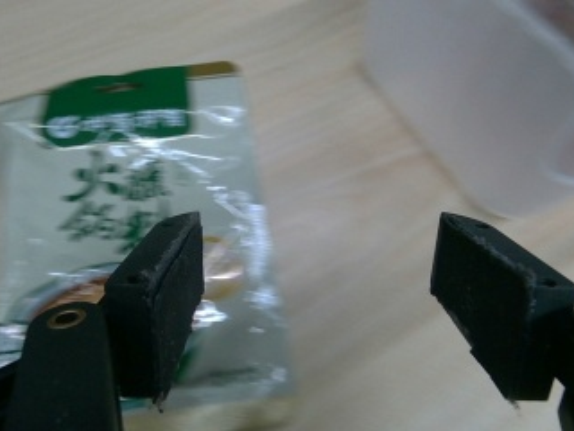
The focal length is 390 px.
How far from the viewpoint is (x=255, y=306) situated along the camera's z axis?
167 millimetres

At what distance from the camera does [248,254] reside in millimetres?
178

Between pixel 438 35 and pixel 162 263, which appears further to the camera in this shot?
pixel 438 35

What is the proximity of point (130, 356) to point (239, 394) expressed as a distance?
0.324 ft

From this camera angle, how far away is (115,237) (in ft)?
0.57

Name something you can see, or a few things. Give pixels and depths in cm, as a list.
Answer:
- green-and-silver pouch (45, 205): 18.0 cm

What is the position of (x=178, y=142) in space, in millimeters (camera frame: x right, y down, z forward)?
(-56, -38, 202)

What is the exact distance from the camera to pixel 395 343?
16.5 centimetres

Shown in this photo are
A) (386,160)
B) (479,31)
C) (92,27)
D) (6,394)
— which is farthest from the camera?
(92,27)

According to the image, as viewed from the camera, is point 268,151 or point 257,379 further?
point 268,151

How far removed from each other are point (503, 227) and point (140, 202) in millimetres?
173

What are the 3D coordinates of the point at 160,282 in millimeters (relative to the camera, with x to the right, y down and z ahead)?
(-22, 12, 69)

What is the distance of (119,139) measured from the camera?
19.7 centimetres

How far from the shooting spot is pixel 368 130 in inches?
8.20

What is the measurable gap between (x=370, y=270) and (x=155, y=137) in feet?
0.41

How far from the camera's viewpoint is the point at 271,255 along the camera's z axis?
7.05 inches

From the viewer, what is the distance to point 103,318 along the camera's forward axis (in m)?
0.06

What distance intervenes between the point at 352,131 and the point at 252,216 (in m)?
0.07
